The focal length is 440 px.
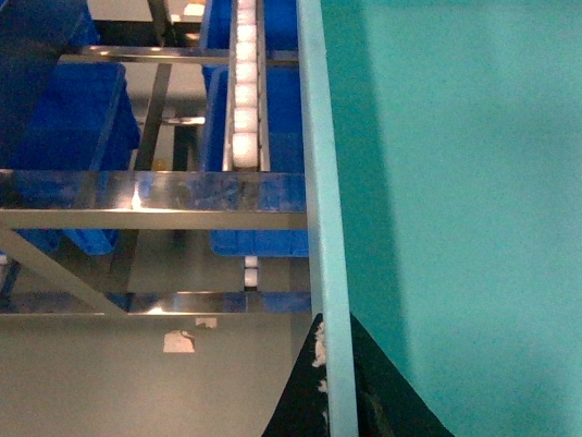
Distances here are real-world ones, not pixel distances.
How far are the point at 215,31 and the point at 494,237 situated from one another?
0.964 meters

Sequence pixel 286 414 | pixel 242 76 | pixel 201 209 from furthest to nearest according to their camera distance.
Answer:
pixel 242 76 > pixel 201 209 > pixel 286 414

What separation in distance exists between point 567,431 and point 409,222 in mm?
92

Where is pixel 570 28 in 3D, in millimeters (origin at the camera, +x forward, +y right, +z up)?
(194, 123, 83)

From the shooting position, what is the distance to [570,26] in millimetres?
194

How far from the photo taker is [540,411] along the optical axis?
153mm

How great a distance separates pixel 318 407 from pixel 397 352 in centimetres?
9.4

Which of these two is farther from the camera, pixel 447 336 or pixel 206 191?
pixel 206 191

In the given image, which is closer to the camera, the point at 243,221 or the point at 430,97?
the point at 430,97

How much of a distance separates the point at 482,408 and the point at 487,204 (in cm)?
7.6

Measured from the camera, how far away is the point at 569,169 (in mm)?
179

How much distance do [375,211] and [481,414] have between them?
0.081m

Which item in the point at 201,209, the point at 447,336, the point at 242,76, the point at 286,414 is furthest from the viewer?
the point at 242,76

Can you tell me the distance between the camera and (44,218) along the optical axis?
36.1 cm

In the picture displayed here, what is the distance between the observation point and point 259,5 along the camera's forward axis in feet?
1.954

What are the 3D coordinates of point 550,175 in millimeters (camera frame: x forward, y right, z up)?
(178, 106, 17)

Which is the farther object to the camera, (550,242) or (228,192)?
(228,192)

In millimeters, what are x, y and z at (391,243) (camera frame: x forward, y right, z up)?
(166, 38, -9)

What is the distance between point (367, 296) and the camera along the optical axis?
6.27 inches

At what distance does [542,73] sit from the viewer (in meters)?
0.188

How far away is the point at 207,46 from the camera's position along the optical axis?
3.041 ft

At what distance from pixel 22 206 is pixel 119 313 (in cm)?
44.1

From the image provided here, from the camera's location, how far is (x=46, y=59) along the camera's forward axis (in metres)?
0.488
